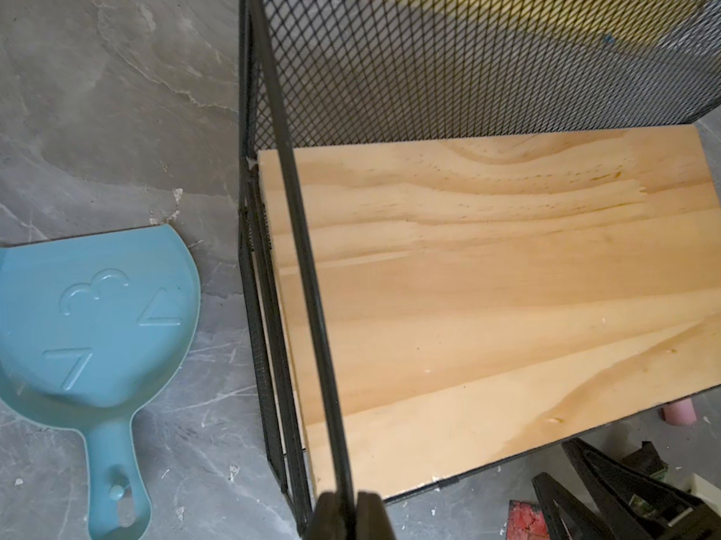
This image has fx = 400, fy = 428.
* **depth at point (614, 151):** 24.7 cm
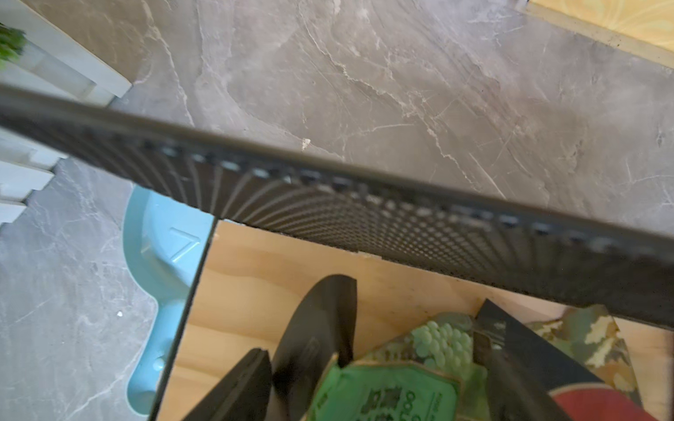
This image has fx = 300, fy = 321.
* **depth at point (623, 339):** 9.9 cm
